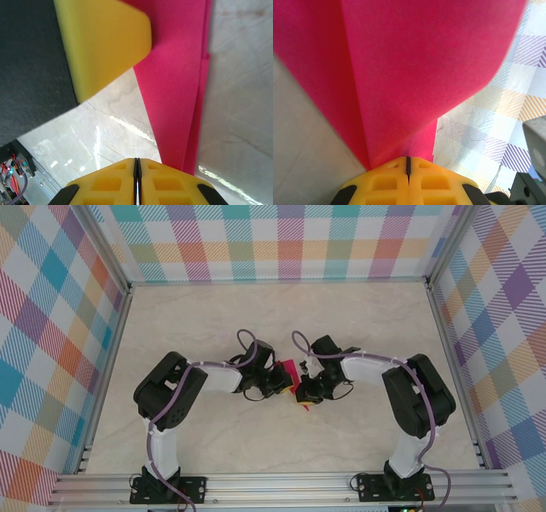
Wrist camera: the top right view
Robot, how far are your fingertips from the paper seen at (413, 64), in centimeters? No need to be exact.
approx 6 centimeters

